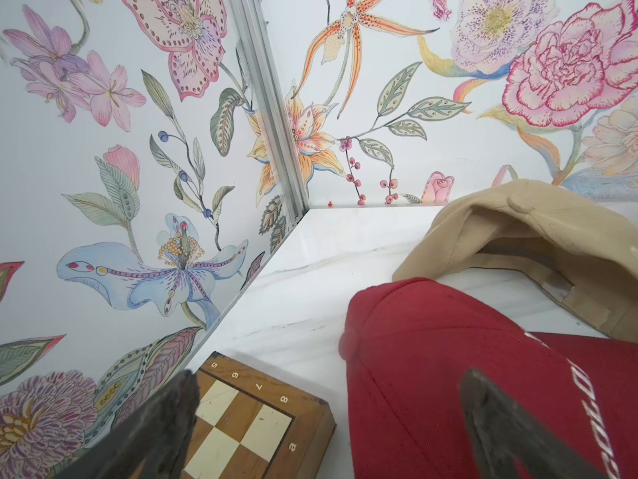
Operator: Q: fingertip offset to the dark red cap near (622, 398) in gripper frame? Measure in mm. Answer in a sentence.
Robot: Seen from the gripper's frame, the fingertips reach the dark red cap near (622, 398) by moving 164 mm right, 58 mm down and 33 mm forward.
Operator: L/R offset to the tan cap near (606, 283) from the tips? Measure in mm. Answer in a sentence.
Robot: With respect to the gripper tips, the lateral displacement of the tan cap near (606, 283) is 202 mm right.
Operator: What distance along the pointing axis separates the jaws from the tan cap near (606, 283)? Measure in mm. Answer in a sentence.
Robot: Along the gripper's pointing direction, the tan cap near (606, 283) lies ahead of the fingertips by 97 mm.
